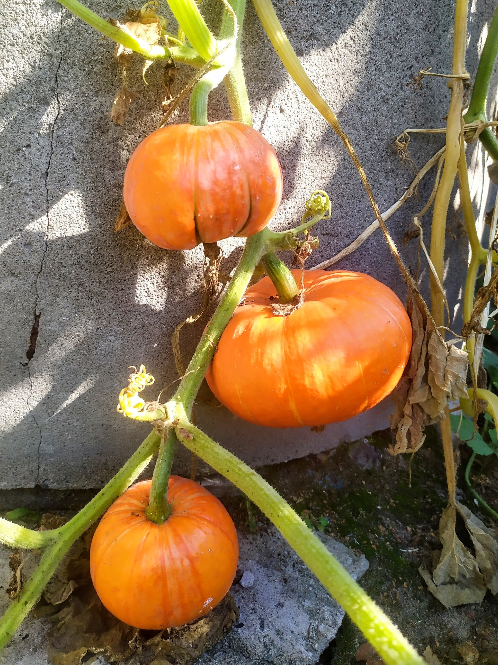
Could you tell me the width of the pumpkin stem at pixel <162, 480>?
1.4 cm
Measure how far the withered leaf at pixel <425, 382> and the pumpkin at pixel <311, 352> are from each other.
14.2 cm
Can I get the width of the pumpkin at pixel <311, 352>?
18.8 cm
In the real world, how wide is the pumpkin vine stalk at pixel <281, 278>?
2.0 cm
The hairy green stem at pixel <222, 318> is how far from the camera?
57.0 cm
The hairy green stem at pixel <222, 318> — how long is it?
18.1 cm
